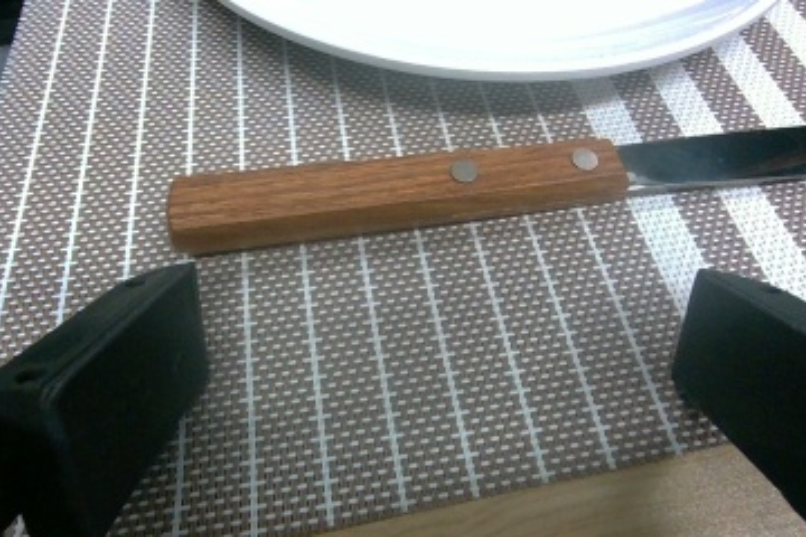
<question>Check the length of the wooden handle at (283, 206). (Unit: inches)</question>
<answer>3.8 inches.</answer>
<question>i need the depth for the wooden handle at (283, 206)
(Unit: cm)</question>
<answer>9.8 centimetres.</answer>
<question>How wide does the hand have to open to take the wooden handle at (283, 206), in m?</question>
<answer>0.015 metres.</answer>
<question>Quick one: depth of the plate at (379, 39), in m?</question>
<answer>0.114 metres.</answer>
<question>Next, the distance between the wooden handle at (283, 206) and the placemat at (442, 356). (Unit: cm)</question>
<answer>4.4 centimetres.</answer>
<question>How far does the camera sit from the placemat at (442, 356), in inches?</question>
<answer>3.8 inches.</answer>
